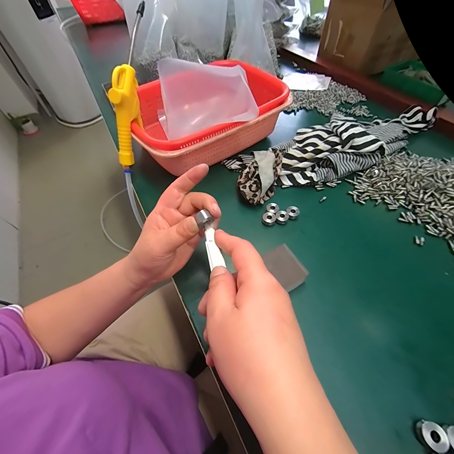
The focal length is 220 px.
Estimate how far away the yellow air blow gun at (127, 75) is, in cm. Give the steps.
Opposite edges: (143, 0), (126, 171)
True size ≈ 25.6 cm
Apparent size = √((143 - 126)² + (171 - 0)²) = 172 px
Distance = focal length × true size / apparent size = 220 × 25.6 / 172 = 32.7 cm
